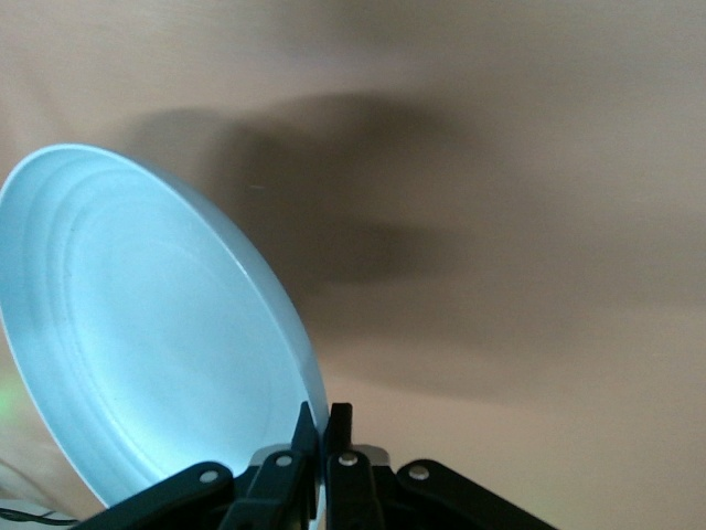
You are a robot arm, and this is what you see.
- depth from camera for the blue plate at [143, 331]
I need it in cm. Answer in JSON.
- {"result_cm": 20.5}
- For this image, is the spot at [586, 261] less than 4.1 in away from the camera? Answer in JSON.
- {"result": false}
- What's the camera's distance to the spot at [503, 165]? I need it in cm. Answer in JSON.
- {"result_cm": 19.7}
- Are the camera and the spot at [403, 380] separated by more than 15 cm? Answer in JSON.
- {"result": true}
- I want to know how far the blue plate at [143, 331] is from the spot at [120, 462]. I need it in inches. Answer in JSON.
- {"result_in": 3.3}
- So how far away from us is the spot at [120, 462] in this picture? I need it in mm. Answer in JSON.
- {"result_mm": 230}
